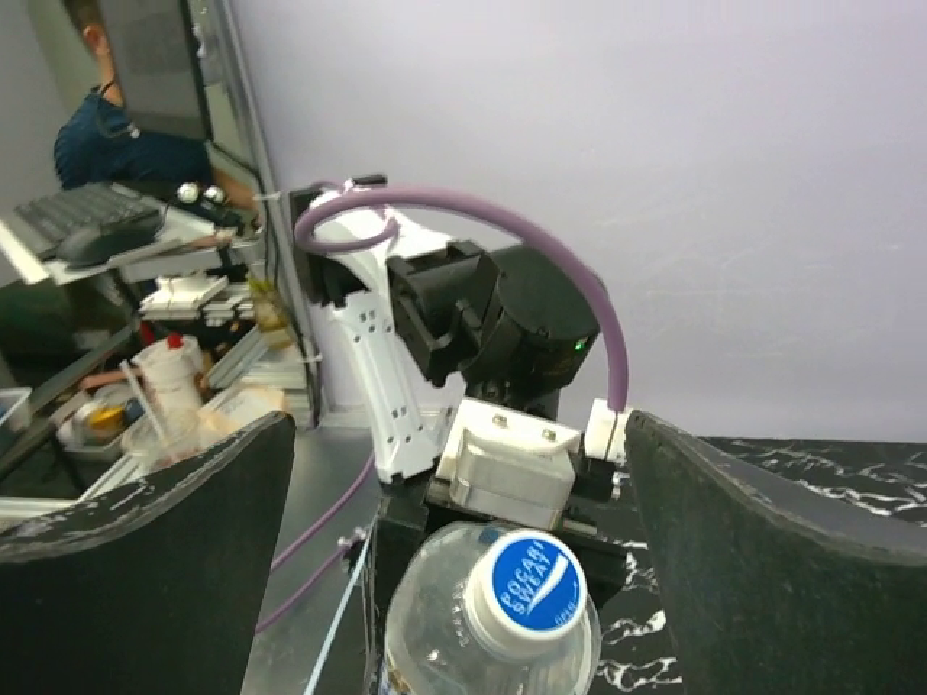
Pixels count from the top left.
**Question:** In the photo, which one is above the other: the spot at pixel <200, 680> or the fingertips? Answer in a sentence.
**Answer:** The fingertips appear above the spot at pixel <200, 680> in the photo.

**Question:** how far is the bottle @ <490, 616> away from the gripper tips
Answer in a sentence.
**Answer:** The gap from the gripper tips to the bottle @ <490, 616> is around 0.049 metres.

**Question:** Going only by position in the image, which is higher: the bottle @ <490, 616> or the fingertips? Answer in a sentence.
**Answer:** The fingertips are higher in the image.

